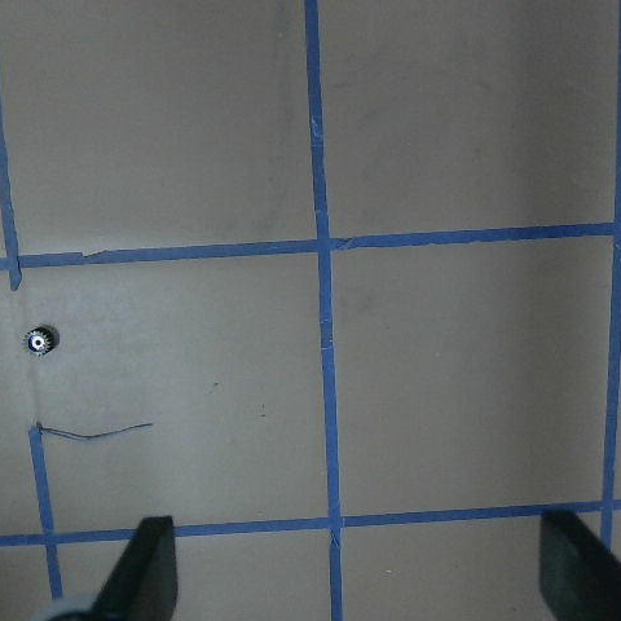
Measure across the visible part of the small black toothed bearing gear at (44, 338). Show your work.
Actual size ≈ 2.6 cm
Endpoints: (26, 348), (56, 333)
Size in the image = √((56 − 26)² + (348 − 333)²) = 34 px
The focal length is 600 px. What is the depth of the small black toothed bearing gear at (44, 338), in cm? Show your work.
Distance = focal length × actual size / size in the image = 600 × 2.6 / 34 = 45.9 cm
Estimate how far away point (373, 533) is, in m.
0.525
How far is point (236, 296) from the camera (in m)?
0.487
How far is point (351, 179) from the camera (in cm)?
47.2
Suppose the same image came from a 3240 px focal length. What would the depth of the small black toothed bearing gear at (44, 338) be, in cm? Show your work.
Distance = focal length × actual size / size in the image = 3240 × 2.6 / 34 = 247.8 cm
